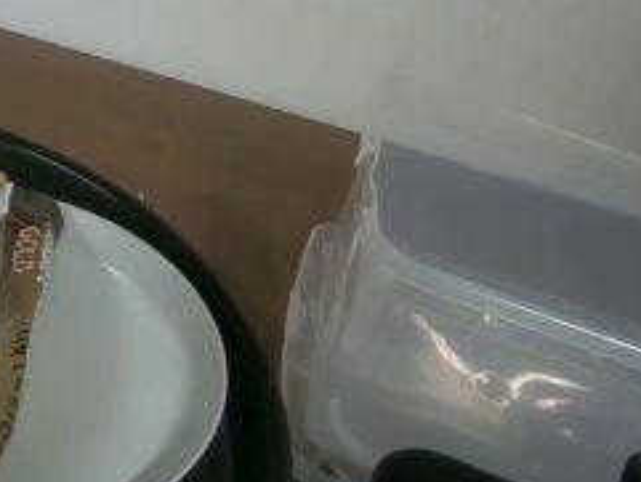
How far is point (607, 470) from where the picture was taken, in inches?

12.7 in

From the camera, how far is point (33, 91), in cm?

52.4 cm

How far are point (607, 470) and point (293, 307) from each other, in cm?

16.1 cm

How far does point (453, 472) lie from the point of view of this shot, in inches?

12.3 in

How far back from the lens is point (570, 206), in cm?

46.8 cm

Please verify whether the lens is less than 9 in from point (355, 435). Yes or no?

no

